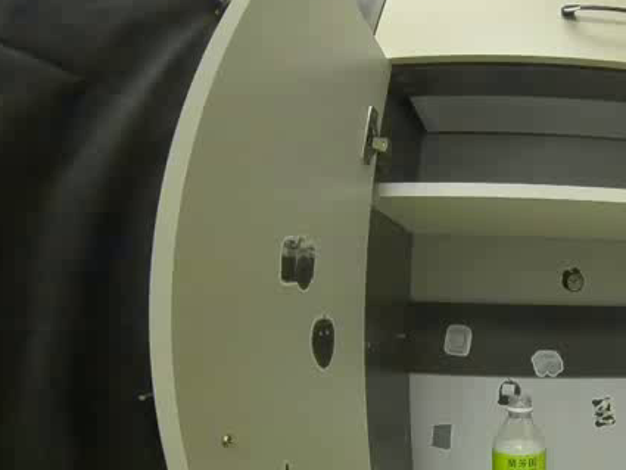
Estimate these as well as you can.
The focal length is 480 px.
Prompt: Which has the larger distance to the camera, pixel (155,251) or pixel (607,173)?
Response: That's pixel (607,173).

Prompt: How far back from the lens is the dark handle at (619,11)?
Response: Around 372 mm.

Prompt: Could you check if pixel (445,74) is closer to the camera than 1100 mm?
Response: yes

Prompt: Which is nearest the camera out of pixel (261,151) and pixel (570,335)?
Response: Pixel (261,151) is closest.

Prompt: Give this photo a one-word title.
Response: Cupboard

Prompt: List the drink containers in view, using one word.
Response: Bottle

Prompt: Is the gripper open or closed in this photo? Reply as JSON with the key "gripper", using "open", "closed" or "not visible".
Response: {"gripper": "not visible"}

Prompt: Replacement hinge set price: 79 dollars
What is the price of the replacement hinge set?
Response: The replacement hinge set costs 79 dollars.

